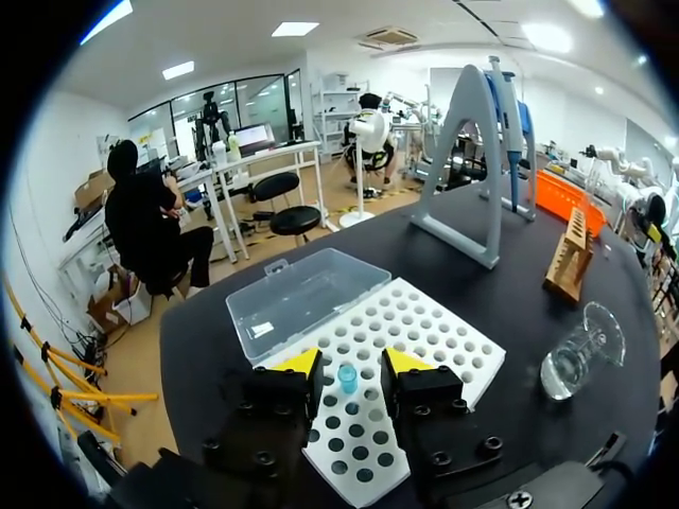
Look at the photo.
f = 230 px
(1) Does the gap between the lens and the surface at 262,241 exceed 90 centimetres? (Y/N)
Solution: Y
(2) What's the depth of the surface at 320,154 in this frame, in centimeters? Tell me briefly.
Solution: The depth of the surface at 320,154 is 395 centimetres.
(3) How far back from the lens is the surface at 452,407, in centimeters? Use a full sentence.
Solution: The distance from the camera to the surface at 452,407 is 7 centimetres.
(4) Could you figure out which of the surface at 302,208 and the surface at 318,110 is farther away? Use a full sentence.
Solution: Of the surface at 302,208 and the surface at 318,110, the one farther from the camera is the surface at 318,110.
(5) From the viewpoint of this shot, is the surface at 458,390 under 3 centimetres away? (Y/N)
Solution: N
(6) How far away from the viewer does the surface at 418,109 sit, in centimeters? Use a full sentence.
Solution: From the lens, the surface at 418,109 is about 226 centimetres away.
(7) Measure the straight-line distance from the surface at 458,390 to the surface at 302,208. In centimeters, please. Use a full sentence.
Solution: The vector from the surface at 458,390 to the surface at 302,208 has a length of 143 centimetres.
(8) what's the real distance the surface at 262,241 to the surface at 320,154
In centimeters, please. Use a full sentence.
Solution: The surface at 262,241 and the surface at 320,154 are 286 centimetres apart.
